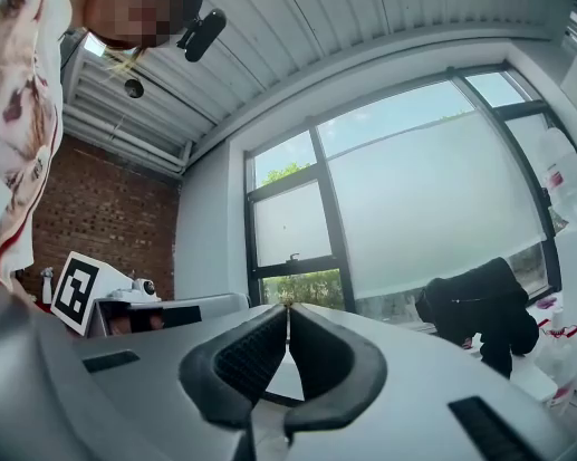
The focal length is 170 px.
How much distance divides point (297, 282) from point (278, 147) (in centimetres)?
153.5

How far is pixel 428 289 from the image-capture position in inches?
24.38

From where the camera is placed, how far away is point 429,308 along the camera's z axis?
623 millimetres

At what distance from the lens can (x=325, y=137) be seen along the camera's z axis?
1581 mm

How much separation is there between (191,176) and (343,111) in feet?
7.18

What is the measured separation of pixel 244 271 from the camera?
161.0 cm

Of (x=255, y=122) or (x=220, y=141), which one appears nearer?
(x=255, y=122)

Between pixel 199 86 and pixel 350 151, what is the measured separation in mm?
1755

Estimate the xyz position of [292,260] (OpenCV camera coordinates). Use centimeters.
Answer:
(3.9, 26.9, 148.1)

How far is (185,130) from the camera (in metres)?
1.83

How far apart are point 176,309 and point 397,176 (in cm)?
152.0

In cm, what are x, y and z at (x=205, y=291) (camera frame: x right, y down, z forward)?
(-82.5, 62.2, 154.8)

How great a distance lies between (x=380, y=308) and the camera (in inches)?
43.54

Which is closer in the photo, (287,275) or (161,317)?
(161,317)

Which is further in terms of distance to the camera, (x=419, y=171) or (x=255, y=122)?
(x=255, y=122)

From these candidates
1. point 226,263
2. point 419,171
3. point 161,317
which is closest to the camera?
point 161,317

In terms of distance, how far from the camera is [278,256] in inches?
62.11

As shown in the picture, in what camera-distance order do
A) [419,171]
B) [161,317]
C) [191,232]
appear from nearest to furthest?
[161,317] < [419,171] < [191,232]

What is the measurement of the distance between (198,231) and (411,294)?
2116 millimetres

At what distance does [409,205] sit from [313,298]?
1.08 m

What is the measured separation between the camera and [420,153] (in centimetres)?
108.8

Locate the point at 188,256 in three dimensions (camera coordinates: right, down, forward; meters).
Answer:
(-1.195, 0.317, 1.829)

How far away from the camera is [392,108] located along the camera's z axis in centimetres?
124.9
